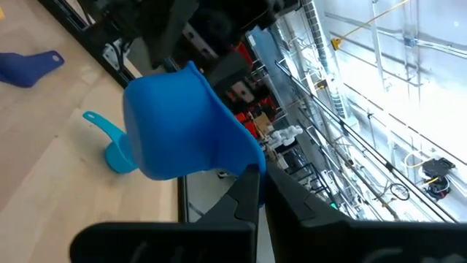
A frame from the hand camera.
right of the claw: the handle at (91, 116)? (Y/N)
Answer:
N
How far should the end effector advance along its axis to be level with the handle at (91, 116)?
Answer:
0.29 m
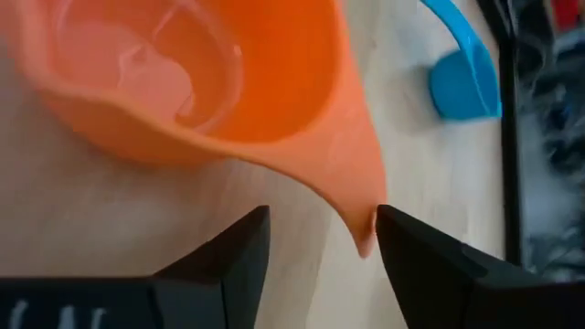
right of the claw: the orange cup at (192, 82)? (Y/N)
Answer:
N
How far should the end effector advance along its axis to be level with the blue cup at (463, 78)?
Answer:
0.16 m
